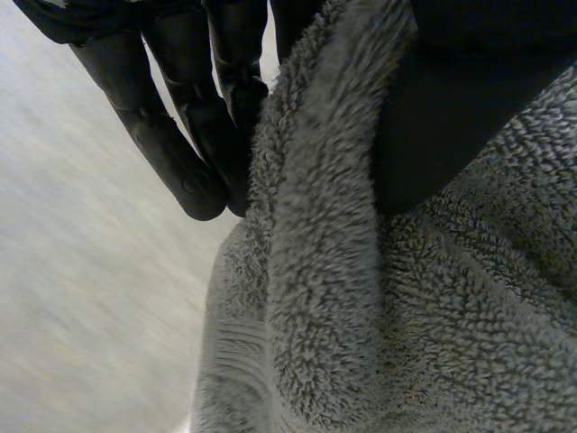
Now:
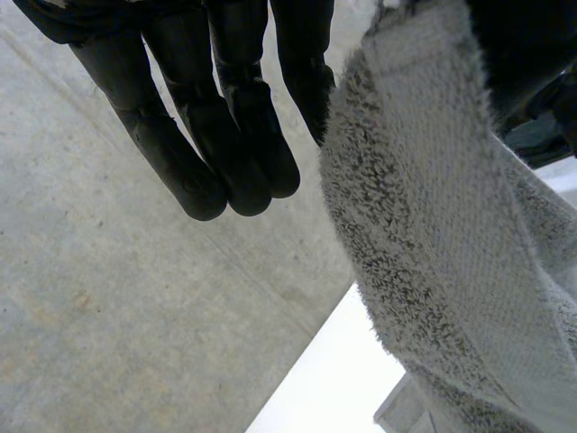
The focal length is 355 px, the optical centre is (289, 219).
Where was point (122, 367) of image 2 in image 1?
[19, 319]
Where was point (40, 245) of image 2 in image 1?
out of view
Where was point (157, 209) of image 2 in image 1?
[117, 119]
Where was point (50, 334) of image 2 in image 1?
out of view
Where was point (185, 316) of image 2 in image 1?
[126, 267]
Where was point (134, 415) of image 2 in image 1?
[22, 391]
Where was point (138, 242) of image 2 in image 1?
[81, 154]
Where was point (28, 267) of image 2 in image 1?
out of view
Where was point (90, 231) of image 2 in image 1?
[15, 123]
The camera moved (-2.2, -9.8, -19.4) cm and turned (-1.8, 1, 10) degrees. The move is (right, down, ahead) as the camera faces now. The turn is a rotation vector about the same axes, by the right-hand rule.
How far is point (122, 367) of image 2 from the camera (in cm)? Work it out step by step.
Match in image 1: (19, 319)
Lens distortion: small
Without the rotation = (19, 319) rotated by (1.8, -1, -10) degrees = (33, 354)
Parallax in x = 33 - 122 = -89 px
Pixels from centre = 33 - 289 = -256 px
Depth = (focal length × move right - pixels from centre × move ahead) / parallax = (355 × (-2.2) - (-256) × (-19.4)) / (-89) = (-781 - 4966.4) / (-89) = -5747.4 / (-89) = 64.6 cm
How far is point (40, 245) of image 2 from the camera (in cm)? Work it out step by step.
Match in image 1: out of view, so can't triangulate
Estimated depth ≈ 61.6 cm
